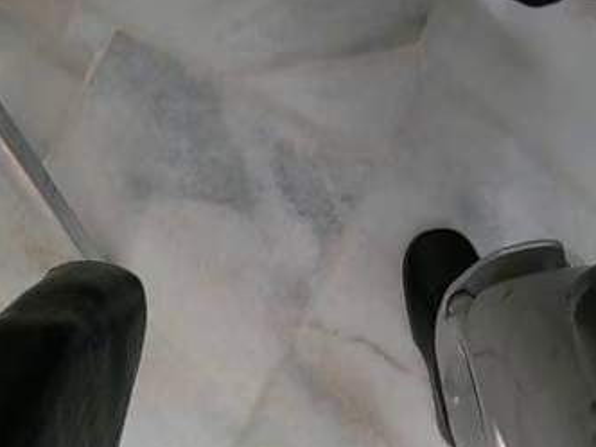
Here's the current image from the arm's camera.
[request] In this picture, how far from the camera is the spot at pixel (x=90, y=176), in metres? Answer in a sentence.
[reply] From where the picture was taken, the spot at pixel (x=90, y=176) is about 0.646 m away.
[request] How far does the spot at pixel (x=577, y=90) lie from the point of view of this shot, in metres? Answer in a sentence.
[reply] From the viewpoint of this photo, the spot at pixel (x=577, y=90) is 0.608 m away.
[request] Looking at this photo, what's the depth of the spot at pixel (x=480, y=318), in metres? Answer in a sentence.
[reply] The spot at pixel (x=480, y=318) lies at roughly 0.262 m from the camera.
[request] What is the true 3D distance from the spot at pixel (x=262, y=184) to the spot at pixel (x=575, y=176), in metres? Answer in a sentence.
[reply] The spot at pixel (x=262, y=184) and the spot at pixel (x=575, y=176) are 0.264 m apart.
[request] Report the depth value at the spot at pixel (x=456, y=56). Use metres. Answer in a sentence.
[reply] From where the picture was taken, the spot at pixel (x=456, y=56) is about 0.619 m away.
[request] What's the depth to the spot at pixel (x=575, y=176), in metres? Answer in a sentence.
[reply] The estimated depth of the spot at pixel (x=575, y=176) from the camera is 0.606 m.
[request] How far is the spot at pixel (x=49, y=255) located from the spot at pixel (x=456, y=56), in metres? Answer in a sentence.
[reply] The spot at pixel (x=49, y=255) and the spot at pixel (x=456, y=56) sit about 0.393 m from each other.
[request] If you measured straight from the spot at pixel (x=480, y=318) to the spot at pixel (x=90, y=176) with a ruler, what would you get, in metres? Answer in a sentence.
[reply] The straight-line distance between the spot at pixel (x=480, y=318) and the spot at pixel (x=90, y=176) is 0.463 m.
